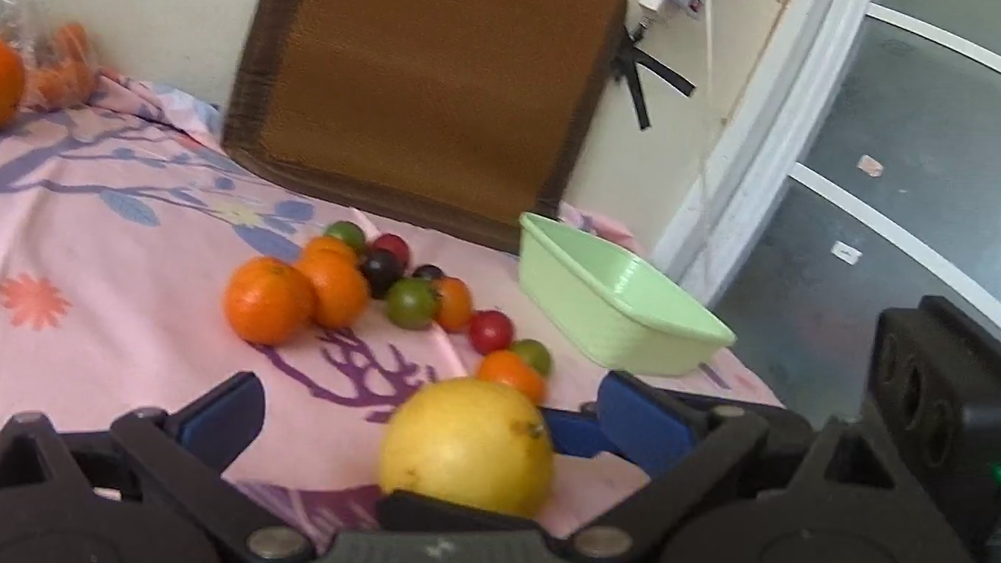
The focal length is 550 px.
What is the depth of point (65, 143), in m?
0.302
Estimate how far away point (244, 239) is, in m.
0.313
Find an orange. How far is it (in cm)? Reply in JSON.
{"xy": [267, 300], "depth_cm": 22.3}
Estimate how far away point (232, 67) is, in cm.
46.7
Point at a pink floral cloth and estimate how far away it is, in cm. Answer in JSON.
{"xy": [49, 266], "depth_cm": 19.8}
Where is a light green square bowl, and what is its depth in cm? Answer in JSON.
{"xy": [608, 300], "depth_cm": 35.9}
